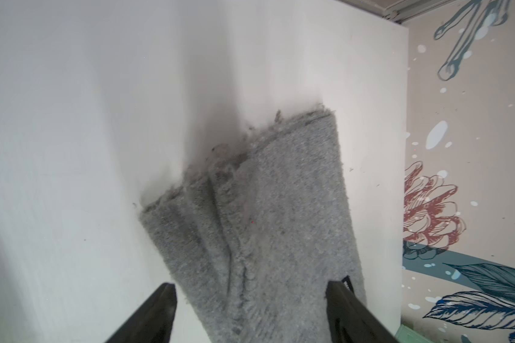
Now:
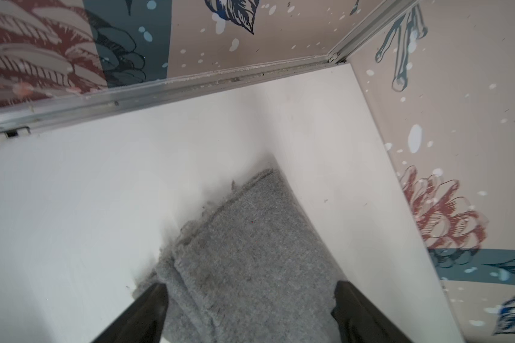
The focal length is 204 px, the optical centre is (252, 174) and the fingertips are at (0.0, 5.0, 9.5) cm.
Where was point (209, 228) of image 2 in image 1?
[258, 157]
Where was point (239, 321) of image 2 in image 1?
[266, 276]
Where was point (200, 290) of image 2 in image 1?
[244, 232]
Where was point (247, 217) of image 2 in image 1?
[295, 159]
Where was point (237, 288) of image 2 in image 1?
[271, 239]
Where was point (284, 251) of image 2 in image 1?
[321, 210]
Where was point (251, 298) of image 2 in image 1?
[280, 253]
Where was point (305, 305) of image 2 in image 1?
[323, 270]
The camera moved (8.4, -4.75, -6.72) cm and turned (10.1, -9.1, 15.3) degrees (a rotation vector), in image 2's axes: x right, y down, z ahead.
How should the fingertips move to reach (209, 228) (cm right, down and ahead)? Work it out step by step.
In image 1: (258, 157)
Lens distortion: small
Without the rotation = (258, 157) rotated by (-10.1, 9.1, -15.3) degrees = (291, 187)
Disparity in x = 291 − 209 = 82 px
Pixels from centre = 291 − 252 = 39 px
Depth = (focal length × move right − pixels from centre × move ahead) ÷ disparity = (204 × 8.4 − 39 × (-6.72)) ÷ 82 = (1713.6 − (-262.08)) ÷ 82 = 1975.68 ÷ 82 = 24.1 cm
Right of the camera ≈ -5.0 cm
Down from the camera ≈ 6.0 cm
From the fingertips = (right, down, depth) − fingertips = (-5.0, 6.0, 24.1) − (0.0, 5.0, 9.5) = (-5.0, 1.0, 14.6) cm
Would closing now pinch that exact spot? no
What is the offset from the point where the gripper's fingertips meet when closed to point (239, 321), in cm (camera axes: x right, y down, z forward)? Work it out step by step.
In image 1: (266, 276)
Lens distortion: small
Without the rotation = (266, 276) rotated by (-10.1, 9.1, -15.3) degrees = (339, 317)
Disparity in x = 339 − 239 = 100 px
Pixels from centre = 339 − 252 = 87 px
Depth = (focal length × move right − pixels from centre × move ahead) ÷ disparity = (204 × 8.4 − 87 × (-6.72)) ÷ 100 = (1713.6 − (-584.64)) ÷ 100 = 2298.24 ÷ 100 = 23.0 cm
Right of the camera ≈ -1.4 cm
Down from the camera ≈ 15.5 cm
From the fingertips = (right, down, depth) − fingertips = (-1.4, 15.5, 23.0) − (0.0, 5.0, 9.5) = (-1.4, 10.5, 13.5) cm
Would closing now pinch that exact spot? no
